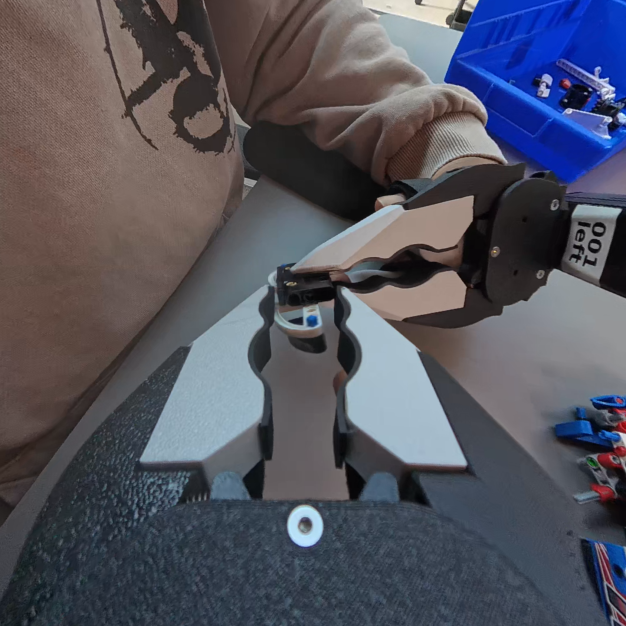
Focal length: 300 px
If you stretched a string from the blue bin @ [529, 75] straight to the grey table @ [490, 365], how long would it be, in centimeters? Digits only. 49.7
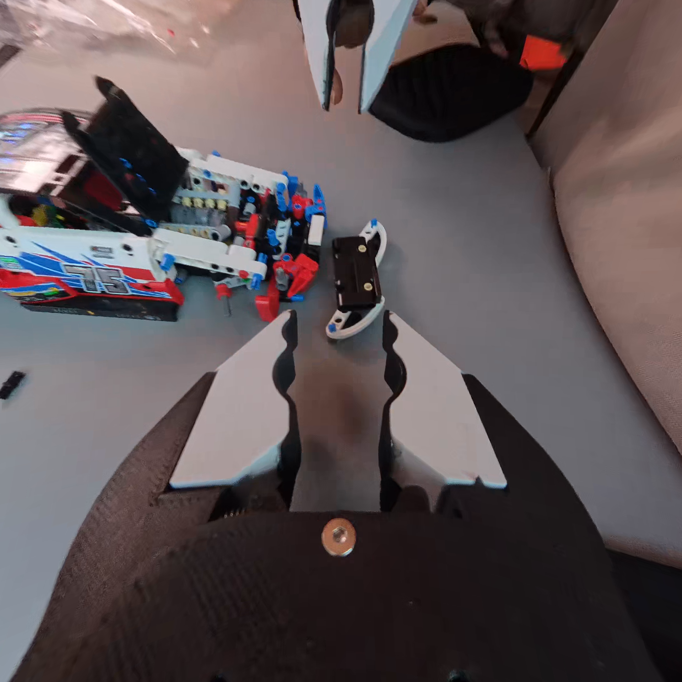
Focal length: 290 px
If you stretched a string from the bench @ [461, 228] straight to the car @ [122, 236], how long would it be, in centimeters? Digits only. 23.0
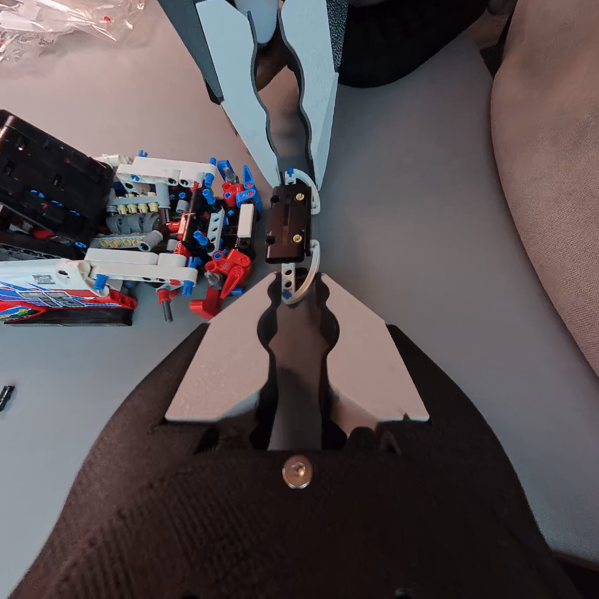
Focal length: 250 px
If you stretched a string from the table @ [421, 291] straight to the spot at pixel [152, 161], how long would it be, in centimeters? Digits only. 19.9
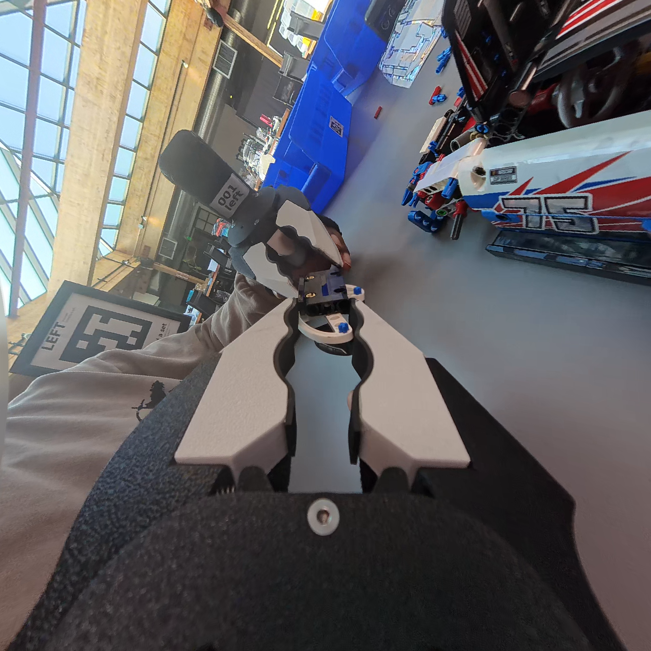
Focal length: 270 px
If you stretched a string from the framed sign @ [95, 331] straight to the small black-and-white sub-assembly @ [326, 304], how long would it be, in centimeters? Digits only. 82.3
